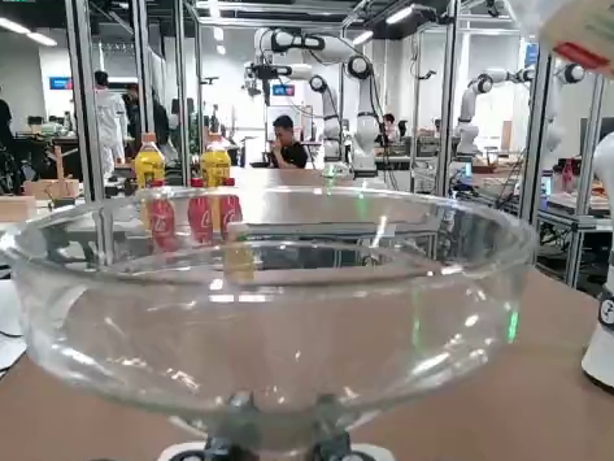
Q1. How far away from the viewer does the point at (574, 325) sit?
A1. 994 millimetres

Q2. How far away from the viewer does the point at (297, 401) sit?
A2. 85 millimetres

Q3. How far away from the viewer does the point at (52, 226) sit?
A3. 136 millimetres

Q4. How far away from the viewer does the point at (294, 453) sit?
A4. 113 millimetres

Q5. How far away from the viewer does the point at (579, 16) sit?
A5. 269 millimetres

